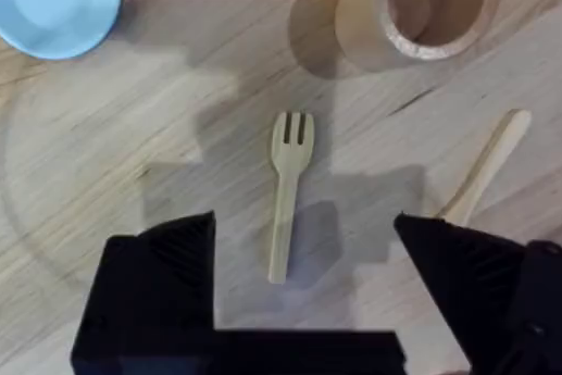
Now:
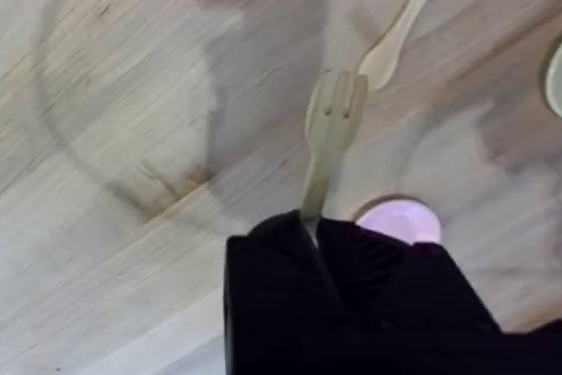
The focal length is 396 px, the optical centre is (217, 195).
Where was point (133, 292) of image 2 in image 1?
out of view
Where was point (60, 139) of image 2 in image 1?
[80, 305]
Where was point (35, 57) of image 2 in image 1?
[62, 219]
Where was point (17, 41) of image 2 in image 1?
[44, 203]
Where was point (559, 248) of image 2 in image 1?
out of view
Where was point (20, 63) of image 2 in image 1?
[43, 225]
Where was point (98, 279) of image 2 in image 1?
out of view
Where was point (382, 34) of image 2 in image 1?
[445, 205]
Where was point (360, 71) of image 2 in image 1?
hidden
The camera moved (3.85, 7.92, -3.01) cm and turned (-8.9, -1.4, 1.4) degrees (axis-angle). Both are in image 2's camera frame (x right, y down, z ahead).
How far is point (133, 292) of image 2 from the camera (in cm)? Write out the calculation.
Match in image 1: out of view, so can't triangulate
Depth by eye: about 37.1 cm
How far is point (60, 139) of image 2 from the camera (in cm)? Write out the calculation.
Match in image 1: (80, 305)
Lens distortion: small
Corrected for the turn = (80, 305) rotated by (8.9, 1.4, -1.4) degrees = (97, 243)
Disparity in y = 243 - 139 = 104 px
Pixels from centre = 243 - 195 = 48 px
Depth = (focal length * move down - pixels from centre * move ahead) / disparity = (396 * 7.92 - 48 * (-3.01)) / 104 = (3136.32 - (-144.48)) / 104 = 3280.8 / 104 = 31.5 cm
